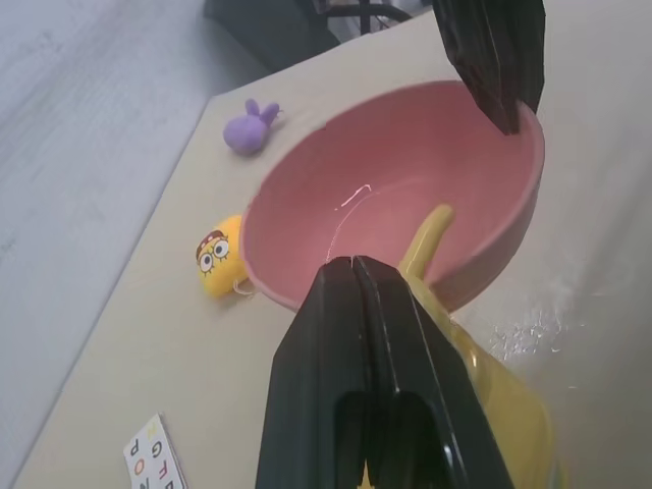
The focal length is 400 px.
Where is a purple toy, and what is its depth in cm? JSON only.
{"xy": [246, 132], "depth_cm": 61.1}
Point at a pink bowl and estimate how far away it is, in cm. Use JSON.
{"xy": [357, 187], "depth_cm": 22.3}
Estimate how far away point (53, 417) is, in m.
0.512
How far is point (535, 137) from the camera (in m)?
0.140
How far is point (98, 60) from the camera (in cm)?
66.9
